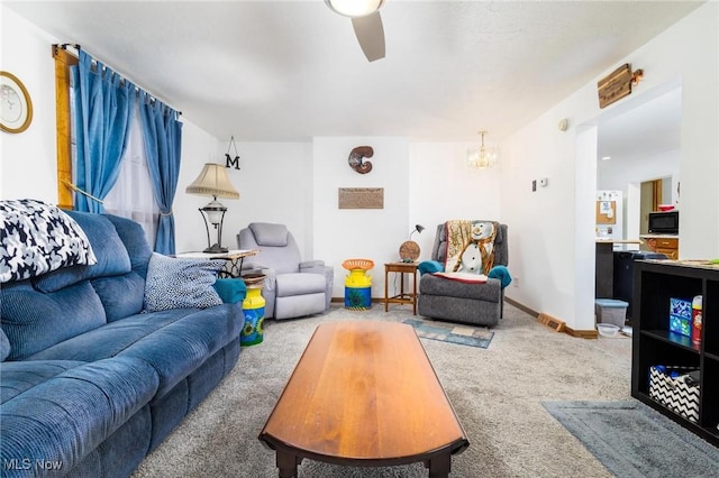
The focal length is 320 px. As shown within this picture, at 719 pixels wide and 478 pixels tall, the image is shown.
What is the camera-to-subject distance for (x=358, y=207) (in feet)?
13.9

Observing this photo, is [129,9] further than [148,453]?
Yes

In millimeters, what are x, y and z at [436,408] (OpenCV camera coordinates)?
(238, 527, 980)

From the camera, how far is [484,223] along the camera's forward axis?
3.65 meters

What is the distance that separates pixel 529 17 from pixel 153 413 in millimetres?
2742

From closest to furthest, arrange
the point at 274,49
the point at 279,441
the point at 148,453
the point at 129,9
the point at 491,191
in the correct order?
the point at 279,441 → the point at 148,453 → the point at 129,9 → the point at 274,49 → the point at 491,191

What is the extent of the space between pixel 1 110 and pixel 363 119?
9.17 ft

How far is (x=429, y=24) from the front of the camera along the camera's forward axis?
189cm

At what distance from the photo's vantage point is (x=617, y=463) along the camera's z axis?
1250 mm

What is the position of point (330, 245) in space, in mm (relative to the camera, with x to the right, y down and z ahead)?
(-387, 84, 4277)

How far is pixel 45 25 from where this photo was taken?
6.42 ft

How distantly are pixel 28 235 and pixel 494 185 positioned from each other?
464 cm

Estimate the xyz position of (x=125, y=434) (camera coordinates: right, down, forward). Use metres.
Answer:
(-0.83, 0.70, 1.12)

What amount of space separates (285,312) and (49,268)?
2.07 metres

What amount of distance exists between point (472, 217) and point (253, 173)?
10.5 ft

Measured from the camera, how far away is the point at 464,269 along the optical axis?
3.62 metres

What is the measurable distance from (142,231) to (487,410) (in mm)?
2355

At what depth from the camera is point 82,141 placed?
2.18m

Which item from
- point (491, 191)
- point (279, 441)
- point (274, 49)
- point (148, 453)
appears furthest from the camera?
point (491, 191)

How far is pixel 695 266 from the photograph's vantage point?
149 cm

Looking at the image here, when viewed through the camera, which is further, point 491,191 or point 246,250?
point 491,191

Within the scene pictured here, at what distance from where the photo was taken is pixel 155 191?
3.01 metres

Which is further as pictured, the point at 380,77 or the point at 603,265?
the point at 603,265
